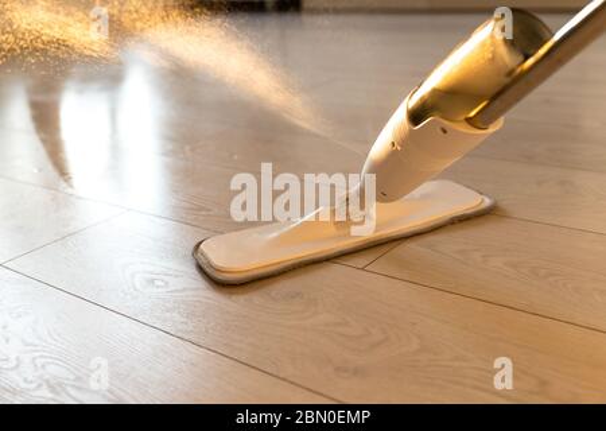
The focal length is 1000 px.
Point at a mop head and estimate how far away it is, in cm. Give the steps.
Position in the image: (331, 235)
Edges: (199, 264), (490, 200)
Size in pixels = √((490 − 199)² + (264 − 200)²) = 298 px
Real size ≈ 35.0 cm
Distance from the camera = focal length × real size ÷ size in pixels = 1000 × 35.0 ÷ 298 = 117.4 cm
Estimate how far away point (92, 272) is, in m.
1.145
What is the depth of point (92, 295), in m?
1.096
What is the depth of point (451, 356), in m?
0.973
